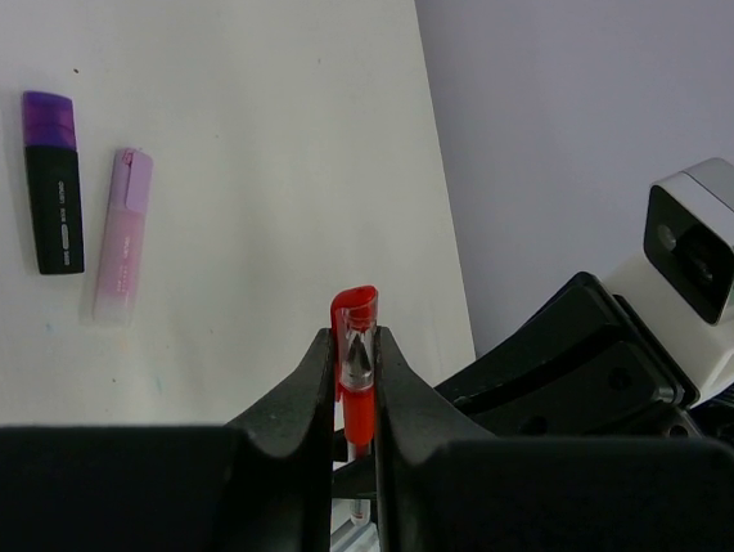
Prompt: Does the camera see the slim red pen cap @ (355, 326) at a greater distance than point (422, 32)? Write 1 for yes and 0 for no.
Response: 0

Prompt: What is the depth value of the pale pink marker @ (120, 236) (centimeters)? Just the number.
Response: 31.3

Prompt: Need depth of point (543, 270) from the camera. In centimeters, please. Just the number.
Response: 78.6

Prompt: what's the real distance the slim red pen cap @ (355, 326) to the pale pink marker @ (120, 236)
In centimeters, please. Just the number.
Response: 23.7

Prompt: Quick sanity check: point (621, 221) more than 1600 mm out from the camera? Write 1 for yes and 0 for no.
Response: 0

